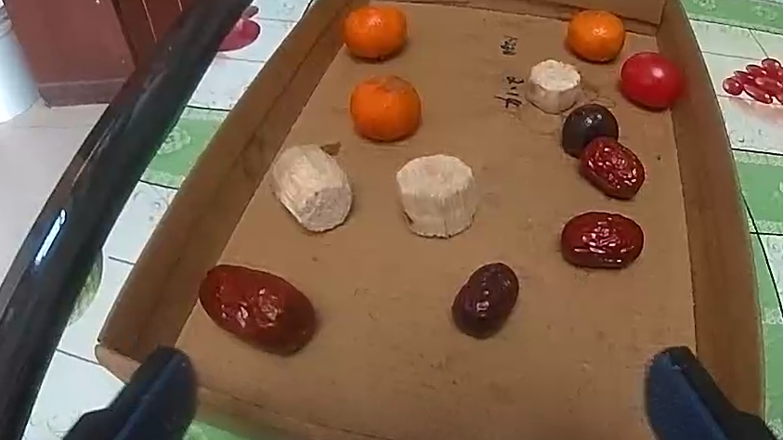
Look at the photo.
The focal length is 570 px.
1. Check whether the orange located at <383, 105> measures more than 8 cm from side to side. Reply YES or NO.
NO
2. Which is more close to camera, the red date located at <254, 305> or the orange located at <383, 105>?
red date
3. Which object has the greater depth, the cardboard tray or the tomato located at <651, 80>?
tomato
